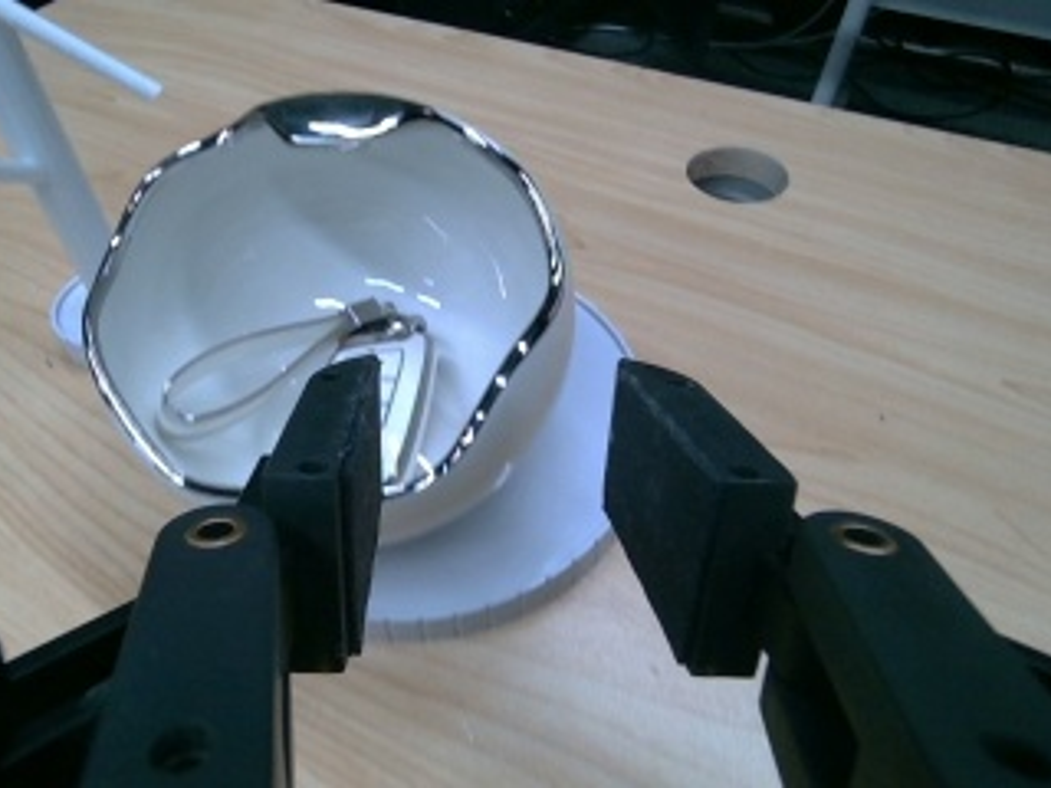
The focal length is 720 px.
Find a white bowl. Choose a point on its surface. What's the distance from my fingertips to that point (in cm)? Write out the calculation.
Where the fingertips would meet: pixel (495, 435), depth ~ 11.2 cm
White bowl: pixel (346, 201), depth ~ 23.7 cm
Forward = object depth - fingertip depth = 23.7 - 11.2 = 12.5 cm
Right of the fingertips ~ -3.9 cm
Down from the fingertips ~ -7.0 cm
Total distance = sqrt(forward**2 + right**2 + down**2) = sqrt(12.5**2 + (-3.9)**2 + (-7.0)**2) = 14.8 cm
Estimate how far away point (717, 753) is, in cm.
19.4
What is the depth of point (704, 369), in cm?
28.1
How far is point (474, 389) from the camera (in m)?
0.243
